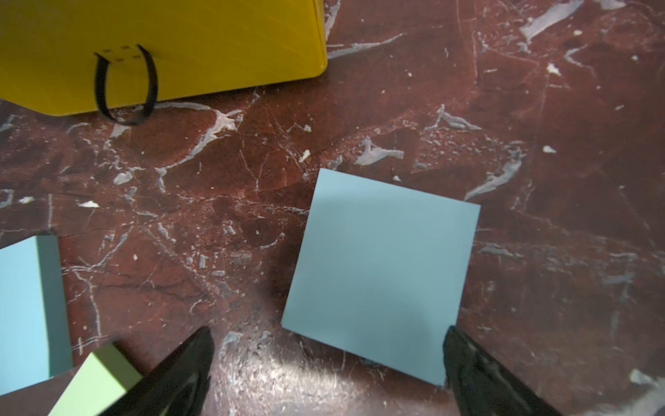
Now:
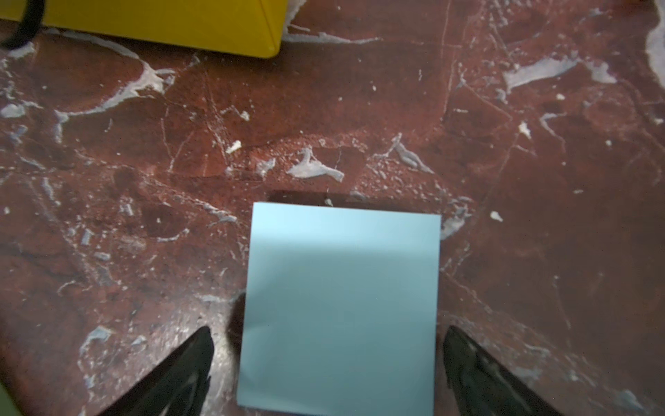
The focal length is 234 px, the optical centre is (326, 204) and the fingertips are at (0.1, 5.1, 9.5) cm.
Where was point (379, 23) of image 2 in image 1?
[400, 21]
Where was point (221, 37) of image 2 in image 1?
[275, 71]
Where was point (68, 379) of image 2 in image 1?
[216, 381]
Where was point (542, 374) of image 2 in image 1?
[635, 277]
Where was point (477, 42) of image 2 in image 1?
[489, 10]
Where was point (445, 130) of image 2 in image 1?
[481, 90]
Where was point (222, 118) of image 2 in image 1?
[289, 135]
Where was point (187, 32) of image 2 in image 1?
[247, 75]
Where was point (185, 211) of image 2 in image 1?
[278, 219]
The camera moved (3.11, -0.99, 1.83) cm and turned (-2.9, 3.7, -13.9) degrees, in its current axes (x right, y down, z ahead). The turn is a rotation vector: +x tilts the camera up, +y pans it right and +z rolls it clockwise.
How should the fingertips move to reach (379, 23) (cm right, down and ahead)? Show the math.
In image 1: (400, 21)
Lens distortion: small, but non-square pixels can throw off triangulation
Estimated depth ≈ 11.5 cm
Right of the camera ≈ 2.6 cm
Down from the camera ≈ -8.3 cm
Offset = (right, down, depth) − fingertips = (2.6, -8.3, 11.5) − (0.1, 5.1, 9.5) = (2.5, -13.4, 2.0) cm
Between the fingers? no
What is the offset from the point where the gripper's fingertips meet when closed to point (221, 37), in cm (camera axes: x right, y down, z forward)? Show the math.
In image 1: (275, 71)
Lens distortion: small
Without the rotation = (275, 71) rotated by (2.9, -3.7, 13.9) degrees = (294, 42)
Parallax in x = 294 − 221 = 73 px
Pixels from centre = 294 − 326 = -32 px
Depth = (focal length × move right − pixels from centre × move ahead) ÷ parallax = (234 × 3.11 − (-32) × 1.83) ÷ 73 = (727.74 − (-58.56)) ÷ 73 = 786.3 ÷ 73 = 10.8 cm
Right of the camera ≈ -4.9 cm
Down from the camera ≈ -7.2 cm
Offset = (right, down, depth) − fingertips = (-4.9, -7.2, 10.8) − (0.1, 5.1, 9.5) = (-5.0, -12.3, 1.3) cm
Between the fingers? no
